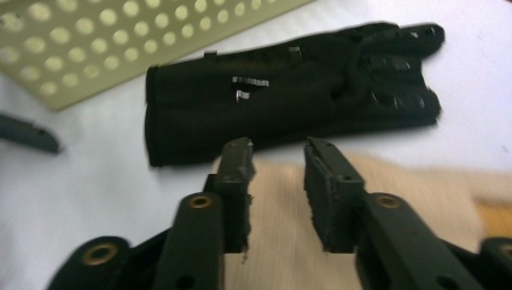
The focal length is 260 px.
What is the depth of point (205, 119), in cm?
16.7
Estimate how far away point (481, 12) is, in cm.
22.1
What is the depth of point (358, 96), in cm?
17.4
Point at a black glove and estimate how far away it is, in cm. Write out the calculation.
Pixel: (335, 82)
Edge pixels: (146, 114), (421, 71)
Size in the image = sqrt((421 - 146)**2 + (114 - 71)**2) = 278 px
Actual size ~ 19.7 cm
Distance from the camera = focal length * actual size / size in the image = 260 * 19.7 / 278 = 18.4 cm
